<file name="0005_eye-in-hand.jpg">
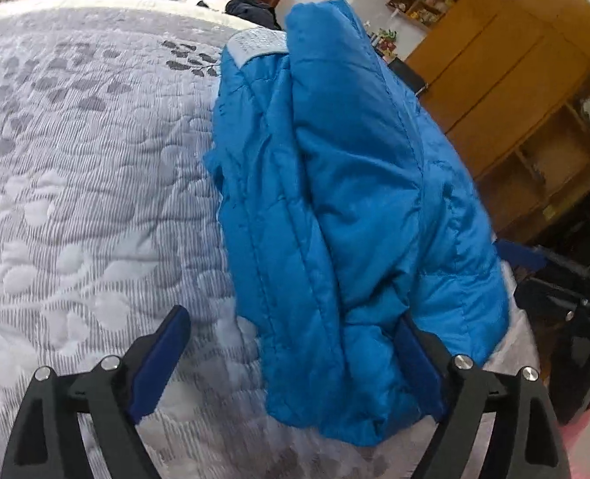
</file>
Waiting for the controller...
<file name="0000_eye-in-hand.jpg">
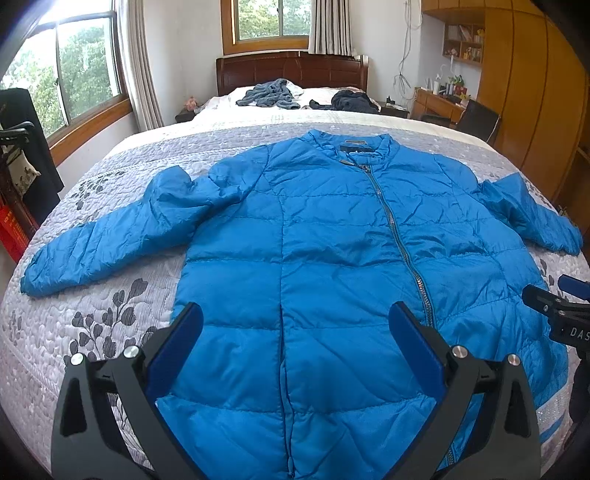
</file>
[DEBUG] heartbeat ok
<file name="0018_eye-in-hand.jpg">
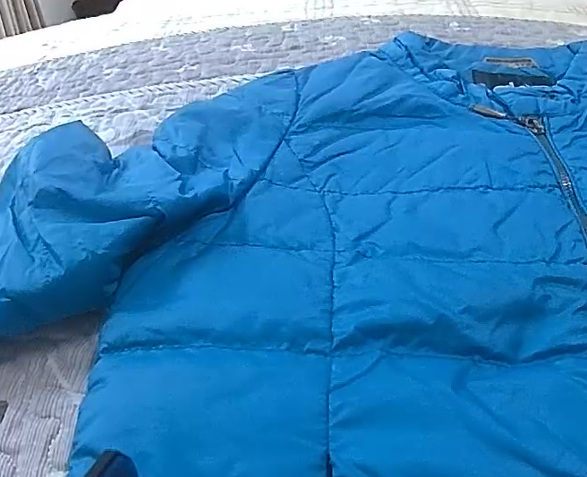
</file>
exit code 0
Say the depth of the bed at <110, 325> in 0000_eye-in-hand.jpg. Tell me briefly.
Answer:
Looks like 165mm.
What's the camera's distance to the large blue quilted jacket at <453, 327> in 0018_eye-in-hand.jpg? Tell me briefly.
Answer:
Looks like 207mm.
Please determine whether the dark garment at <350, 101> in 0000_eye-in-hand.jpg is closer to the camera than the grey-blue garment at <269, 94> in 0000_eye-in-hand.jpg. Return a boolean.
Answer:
True
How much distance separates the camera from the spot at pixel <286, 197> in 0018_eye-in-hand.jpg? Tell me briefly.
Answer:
Roughly 294mm.
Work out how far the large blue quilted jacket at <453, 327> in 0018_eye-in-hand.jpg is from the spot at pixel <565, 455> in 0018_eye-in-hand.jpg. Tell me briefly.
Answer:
Estimated: 68mm.
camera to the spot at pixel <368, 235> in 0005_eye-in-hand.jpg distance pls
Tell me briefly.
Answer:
Depth: 95mm.
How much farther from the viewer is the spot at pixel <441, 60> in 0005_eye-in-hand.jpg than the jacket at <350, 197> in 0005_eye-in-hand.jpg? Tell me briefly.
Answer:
That's about 1340mm.
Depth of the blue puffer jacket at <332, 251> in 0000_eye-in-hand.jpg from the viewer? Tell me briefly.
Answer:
Somewhere near 216mm.
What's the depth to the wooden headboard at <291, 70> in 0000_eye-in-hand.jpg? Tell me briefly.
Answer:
The camera is 2056mm from the wooden headboard at <291, 70> in 0000_eye-in-hand.jpg.
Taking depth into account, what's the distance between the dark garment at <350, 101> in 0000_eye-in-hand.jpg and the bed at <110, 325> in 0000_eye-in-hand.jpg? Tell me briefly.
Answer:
approx 945mm
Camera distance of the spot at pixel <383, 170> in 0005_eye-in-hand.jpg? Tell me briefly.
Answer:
Depth: 98mm.
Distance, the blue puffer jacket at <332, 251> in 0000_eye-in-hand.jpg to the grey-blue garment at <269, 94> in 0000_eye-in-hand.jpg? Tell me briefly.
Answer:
Looks like 2228mm.
